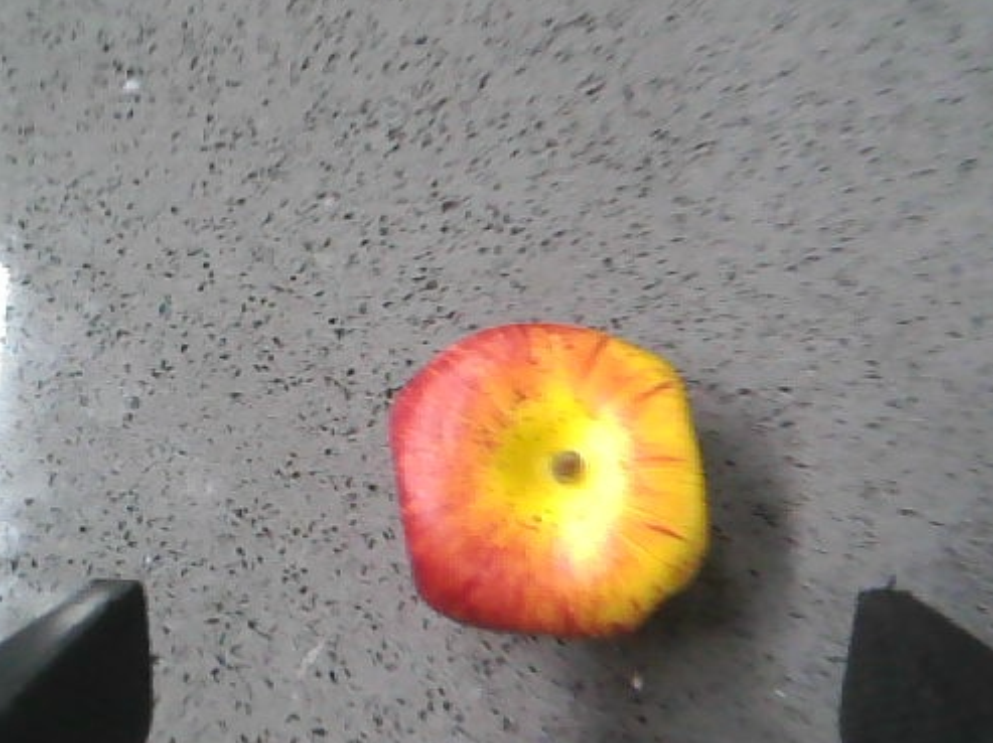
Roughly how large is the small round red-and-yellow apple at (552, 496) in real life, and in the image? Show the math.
Real size ~ 6.3 cm
Opposite edges: (527, 324), (573, 635)
Apparent size = sqrt((573 - 527)**2 + (635 - 324)**2) = 314 px
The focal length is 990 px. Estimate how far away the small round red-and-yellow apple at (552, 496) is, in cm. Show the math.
Depth = focal length * real size / apparent size = 990 * 6.3 / 314 = 19.9 cm
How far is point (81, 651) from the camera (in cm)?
9.7
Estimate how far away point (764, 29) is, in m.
0.294
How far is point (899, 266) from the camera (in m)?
0.279
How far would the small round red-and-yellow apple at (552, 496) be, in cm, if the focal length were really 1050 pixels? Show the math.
Depth = focal length * real size / apparent size = 1050 * 6.3 / 314 = 21.1 cm
